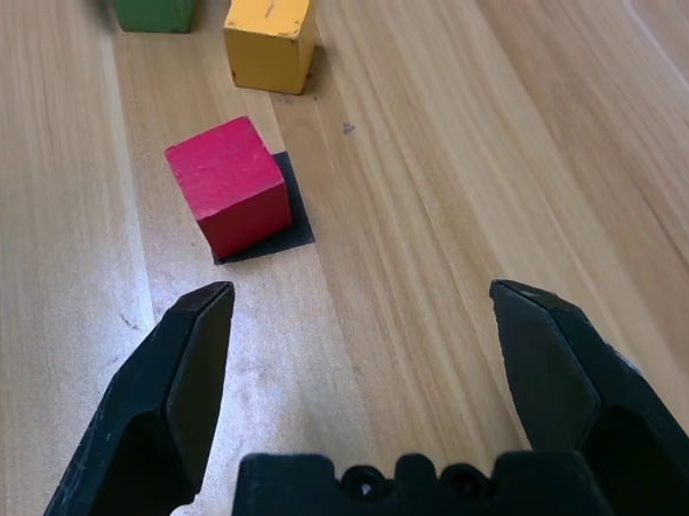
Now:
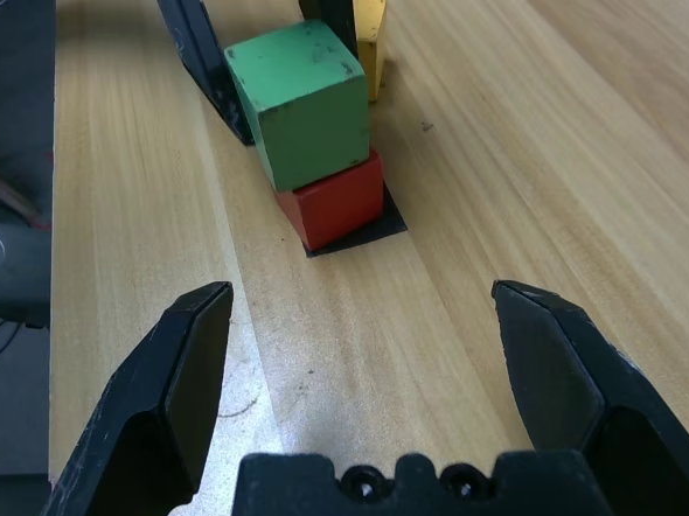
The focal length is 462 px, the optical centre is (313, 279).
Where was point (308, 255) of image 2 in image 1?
[216, 262]
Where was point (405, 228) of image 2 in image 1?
[313, 240]
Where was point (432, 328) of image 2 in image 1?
[325, 345]
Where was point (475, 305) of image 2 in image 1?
[368, 324]
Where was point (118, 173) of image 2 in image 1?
[24, 154]
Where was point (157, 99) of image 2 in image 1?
[69, 67]
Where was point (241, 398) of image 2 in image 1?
hidden
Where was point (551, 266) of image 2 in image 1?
[443, 290]
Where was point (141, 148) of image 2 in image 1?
[50, 126]
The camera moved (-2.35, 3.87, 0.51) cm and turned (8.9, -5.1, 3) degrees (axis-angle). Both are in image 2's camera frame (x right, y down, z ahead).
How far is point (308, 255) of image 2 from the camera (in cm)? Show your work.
Same point in image 1: (216, 262)
Lens distortion: small
With the camera's turn undone = (216, 262) rotated by (-8.9, 5.1, -3) degrees = (259, 338)
Disparity in y = 338 - 255 = 83 px
Pixels from centre = 338 - 279 = 59 px
Depth = (focal length * move down - pixels from centre * move ahead) / disparity = (462 * 3.87 - 59 * 0.51) / 83 = (1787.94 - 30.09) / 83 = 1757.85 / 83 = 21.2 cm
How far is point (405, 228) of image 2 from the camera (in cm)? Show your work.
Same point in image 1: (313, 240)
Lens distortion: small
With the camera's turn undone = (313, 240) rotated by (-8.9, 5.1, -3) degrees = (354, 311)
Disparity in y = 311 - 228 = 83 px
Pixels from centre = 311 - 279 = 32 px
Depth = (focal length * move down - pixels from centre * move ahead) / disparity = (462 * 3.87 - 32 * 0.51) / 83 = (1787.94 - 16.32) / 83 = 1771.62 / 83 = 21.3 cm
